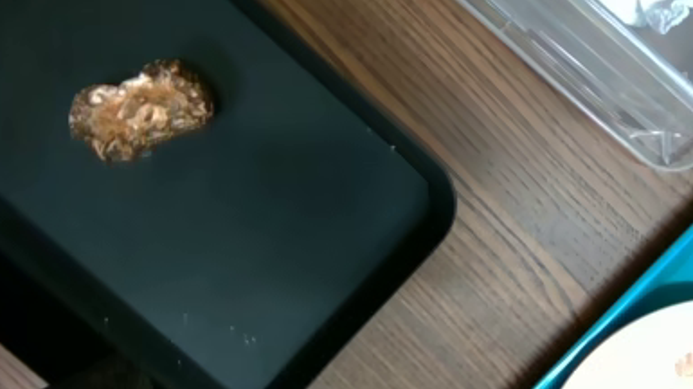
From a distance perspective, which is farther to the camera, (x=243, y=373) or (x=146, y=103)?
(x=243, y=373)

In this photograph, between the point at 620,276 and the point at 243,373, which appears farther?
the point at 243,373

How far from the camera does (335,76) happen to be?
298mm

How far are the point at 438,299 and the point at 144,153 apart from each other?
6.53 inches

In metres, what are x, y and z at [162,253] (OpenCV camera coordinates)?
(-0.091, 0.029, 0.313)

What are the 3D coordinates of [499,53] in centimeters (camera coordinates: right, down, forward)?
(7.8, -7.2, 28.9)

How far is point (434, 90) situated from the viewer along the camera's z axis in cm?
29.4

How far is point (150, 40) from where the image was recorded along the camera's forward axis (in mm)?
307

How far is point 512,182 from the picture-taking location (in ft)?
0.96

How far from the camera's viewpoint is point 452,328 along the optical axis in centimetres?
30.0

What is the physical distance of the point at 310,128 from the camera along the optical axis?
301 mm

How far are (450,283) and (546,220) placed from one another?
59 mm

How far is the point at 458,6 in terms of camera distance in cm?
29.0

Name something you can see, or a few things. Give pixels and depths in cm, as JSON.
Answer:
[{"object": "black bin", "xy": [269, 215], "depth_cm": 30.6}]

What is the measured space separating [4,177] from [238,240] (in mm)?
121

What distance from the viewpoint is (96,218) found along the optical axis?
0.32 m

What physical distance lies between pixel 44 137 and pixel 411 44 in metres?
0.19
